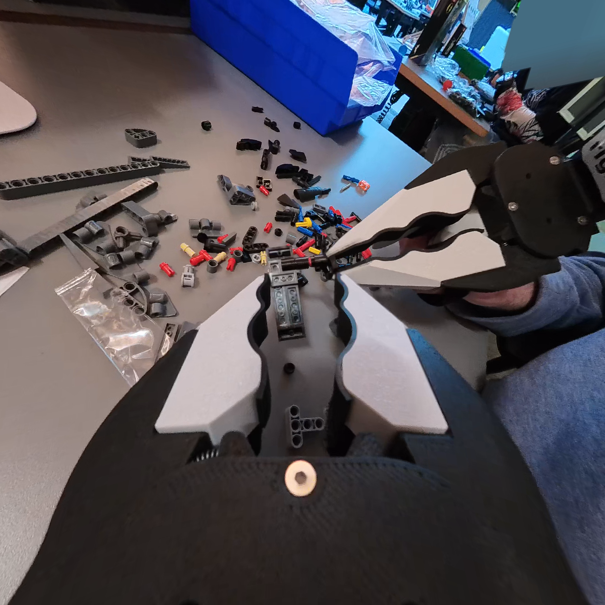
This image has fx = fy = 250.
Comparing pixel [473, 75] and pixel [112, 145], the more distant object is pixel [473, 75].
Along the camera's viewing axis, pixel [442, 70] is 1377 millimeters out.
Pixel [175, 414] is at a depth of 65 millimeters.
Comparing pixel [239, 349] with pixel [504, 402], the nearer to the camera is pixel [239, 349].
Measured from the camera, pixel [456, 45] is 2048 millimeters away.
